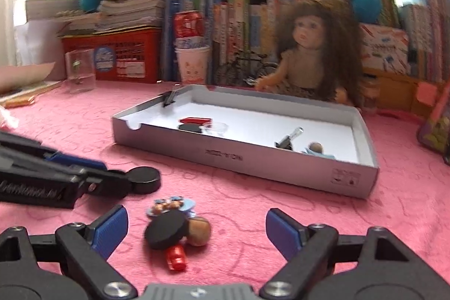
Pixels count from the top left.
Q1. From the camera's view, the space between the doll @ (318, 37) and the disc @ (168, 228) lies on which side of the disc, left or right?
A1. Right.

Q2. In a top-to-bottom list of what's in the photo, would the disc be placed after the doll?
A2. Yes.

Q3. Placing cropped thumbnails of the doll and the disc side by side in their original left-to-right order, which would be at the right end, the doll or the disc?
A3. The doll.

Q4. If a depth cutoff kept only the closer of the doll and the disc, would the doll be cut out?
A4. Yes.

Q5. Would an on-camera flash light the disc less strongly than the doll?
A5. No.

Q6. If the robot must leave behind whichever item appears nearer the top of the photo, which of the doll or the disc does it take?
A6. The disc.

